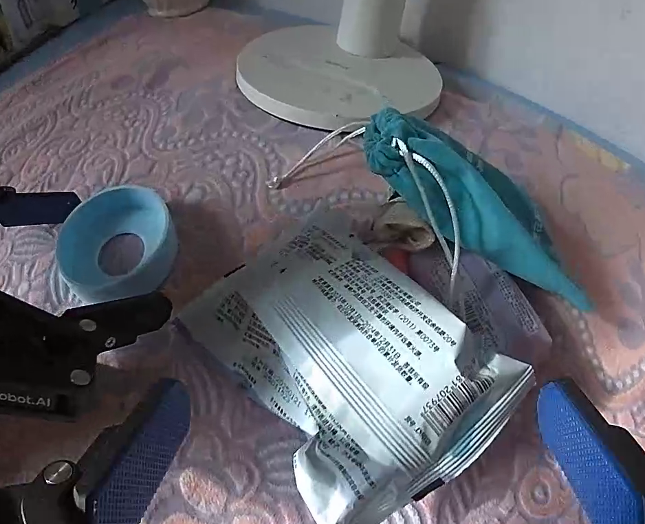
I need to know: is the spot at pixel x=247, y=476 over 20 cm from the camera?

no

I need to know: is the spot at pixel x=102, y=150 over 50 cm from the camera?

no

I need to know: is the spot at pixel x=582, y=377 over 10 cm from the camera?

yes

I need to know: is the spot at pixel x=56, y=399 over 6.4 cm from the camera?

yes

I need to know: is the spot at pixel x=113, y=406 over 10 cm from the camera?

yes

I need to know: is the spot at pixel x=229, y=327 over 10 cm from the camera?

yes

